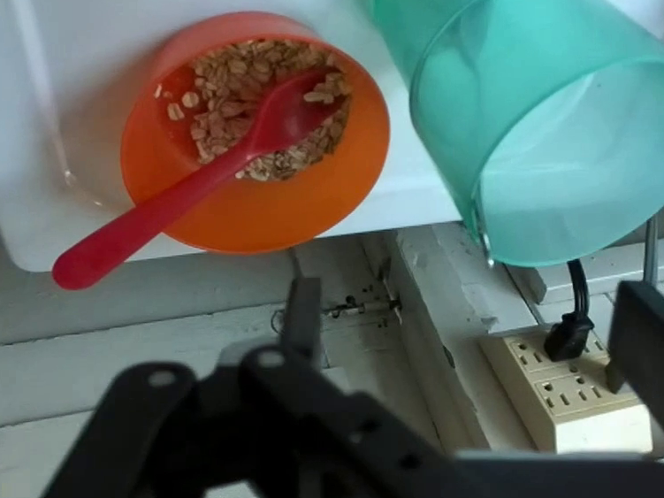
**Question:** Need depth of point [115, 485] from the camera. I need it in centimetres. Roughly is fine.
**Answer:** 9 cm

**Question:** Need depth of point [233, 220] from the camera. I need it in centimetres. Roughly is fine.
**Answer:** 33 cm

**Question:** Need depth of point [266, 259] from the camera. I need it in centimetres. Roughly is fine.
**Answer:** 67 cm

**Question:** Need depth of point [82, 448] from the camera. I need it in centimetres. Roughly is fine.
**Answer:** 10 cm

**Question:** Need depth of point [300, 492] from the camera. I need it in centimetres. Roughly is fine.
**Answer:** 10 cm

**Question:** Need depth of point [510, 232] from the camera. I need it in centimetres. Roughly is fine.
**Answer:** 24 cm

